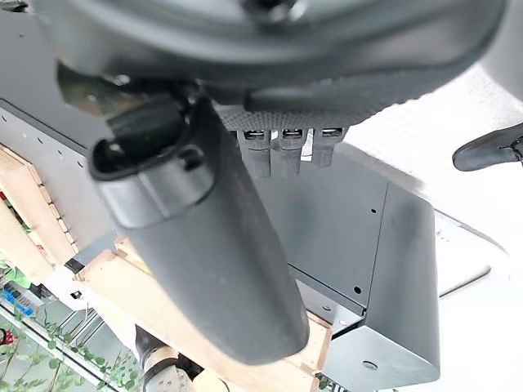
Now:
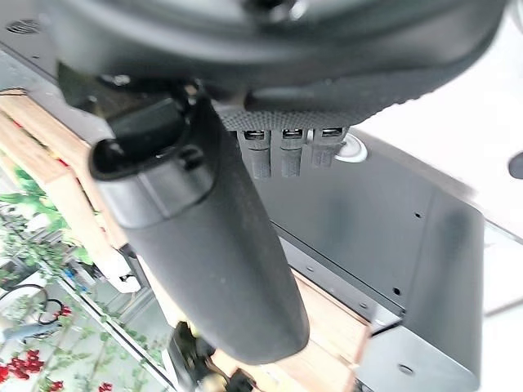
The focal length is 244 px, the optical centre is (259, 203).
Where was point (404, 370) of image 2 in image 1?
[368, 365]
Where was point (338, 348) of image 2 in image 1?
[301, 356]
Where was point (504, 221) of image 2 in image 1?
[451, 211]
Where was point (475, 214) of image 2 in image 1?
[424, 205]
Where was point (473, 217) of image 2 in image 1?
[423, 208]
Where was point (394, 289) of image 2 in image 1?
[355, 288]
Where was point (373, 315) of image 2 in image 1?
[335, 317]
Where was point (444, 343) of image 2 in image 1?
[404, 338]
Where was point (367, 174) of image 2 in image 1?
[324, 172]
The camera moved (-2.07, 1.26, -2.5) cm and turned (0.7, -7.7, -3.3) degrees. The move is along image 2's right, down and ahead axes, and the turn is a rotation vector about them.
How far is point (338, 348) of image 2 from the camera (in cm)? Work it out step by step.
In image 1: (301, 356)
Lens distortion: small
Corrected for the turn = (301, 356) rotated by (-0.7, 7.7, 3.3) degrees = (327, 368)
Shift in y = 368 - 348 = 20 px
Pixels from centre = 368 - 203 = 165 px
Depth = (focal length × move down - pixels from centre × move ahead) / shift = (244 × 1.26 - 165 × (-2.5)) / 20 = (307.44 - (-412.5)) / 20 = 719.94 / 20 = 36.0 cm
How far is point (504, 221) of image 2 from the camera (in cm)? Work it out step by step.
In image 1: (451, 211)
Lens distortion: small
Corrected for the turn = (451, 211) rotated by (-0.7, 7.7, 3.3) degrees = (510, 229)
Shift in y = 229 - 221 = 8 px, too small to triangulate
Depth by eye ≈ 52.8 cm
